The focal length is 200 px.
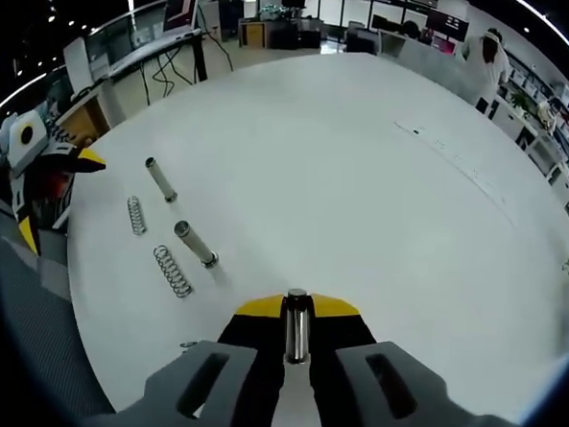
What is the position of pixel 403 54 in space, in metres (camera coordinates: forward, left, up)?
(0.664, -0.608, 0.818)

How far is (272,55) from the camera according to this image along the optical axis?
2.94 m

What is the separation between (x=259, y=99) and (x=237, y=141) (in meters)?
0.14

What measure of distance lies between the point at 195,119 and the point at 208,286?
29.6 centimetres

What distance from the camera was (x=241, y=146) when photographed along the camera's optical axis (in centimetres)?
26.1

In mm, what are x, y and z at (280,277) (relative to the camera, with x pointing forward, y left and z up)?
(162, 3, -53)

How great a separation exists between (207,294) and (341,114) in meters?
0.33

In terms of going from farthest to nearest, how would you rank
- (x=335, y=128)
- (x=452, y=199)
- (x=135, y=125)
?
(x=135, y=125)
(x=335, y=128)
(x=452, y=199)

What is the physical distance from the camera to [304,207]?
7.92 inches

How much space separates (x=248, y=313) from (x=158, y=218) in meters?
0.17

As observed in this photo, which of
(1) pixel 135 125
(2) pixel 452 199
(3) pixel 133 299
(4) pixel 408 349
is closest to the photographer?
(4) pixel 408 349

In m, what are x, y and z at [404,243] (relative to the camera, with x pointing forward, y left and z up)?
(0.175, -0.118, -0.030)

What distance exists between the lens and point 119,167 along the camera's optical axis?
0.837 feet

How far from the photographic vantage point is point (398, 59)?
69.7 cm

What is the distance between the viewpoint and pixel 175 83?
1.97 metres

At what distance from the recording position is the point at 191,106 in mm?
353

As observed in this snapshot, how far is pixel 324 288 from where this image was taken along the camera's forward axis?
0.15 m

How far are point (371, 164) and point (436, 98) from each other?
525 millimetres

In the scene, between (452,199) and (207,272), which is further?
(452,199)

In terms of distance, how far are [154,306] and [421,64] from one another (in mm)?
1225

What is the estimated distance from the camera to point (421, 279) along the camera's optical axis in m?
0.15

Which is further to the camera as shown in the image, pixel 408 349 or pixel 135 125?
pixel 135 125

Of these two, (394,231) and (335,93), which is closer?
(394,231)
